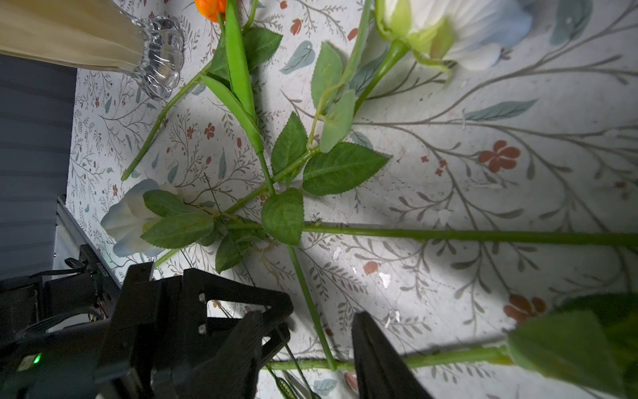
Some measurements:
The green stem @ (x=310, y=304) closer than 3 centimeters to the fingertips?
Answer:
no
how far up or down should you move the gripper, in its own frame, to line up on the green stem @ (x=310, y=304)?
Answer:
down 5.8 centimeters
